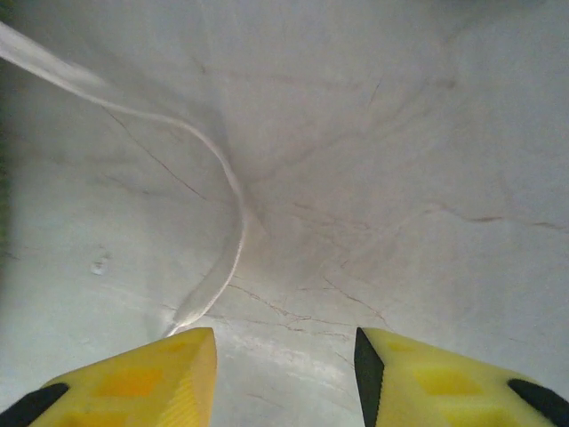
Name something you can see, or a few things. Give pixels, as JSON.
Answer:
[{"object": "loose lace", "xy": [236, 191]}]

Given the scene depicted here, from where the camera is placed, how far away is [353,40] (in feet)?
0.437

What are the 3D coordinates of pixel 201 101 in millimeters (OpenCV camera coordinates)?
(-31, -45, 139)

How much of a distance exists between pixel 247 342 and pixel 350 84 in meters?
0.113

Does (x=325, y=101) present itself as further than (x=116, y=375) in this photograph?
Yes

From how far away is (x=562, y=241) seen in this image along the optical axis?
136 mm

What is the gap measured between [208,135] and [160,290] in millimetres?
68

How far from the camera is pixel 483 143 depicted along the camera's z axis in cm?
13.4

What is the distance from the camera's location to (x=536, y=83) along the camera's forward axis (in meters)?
0.131

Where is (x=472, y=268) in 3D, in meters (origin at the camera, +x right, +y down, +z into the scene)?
(0.077, 0.021, 0.139)

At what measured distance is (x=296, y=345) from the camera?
0.147 meters

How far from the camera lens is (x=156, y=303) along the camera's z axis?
0.148 metres

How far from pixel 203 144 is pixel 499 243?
0.408 feet

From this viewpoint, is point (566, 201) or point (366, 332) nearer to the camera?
point (366, 332)

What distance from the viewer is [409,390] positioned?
0.062 meters

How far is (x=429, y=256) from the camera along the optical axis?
0.140 m

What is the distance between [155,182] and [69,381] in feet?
0.297
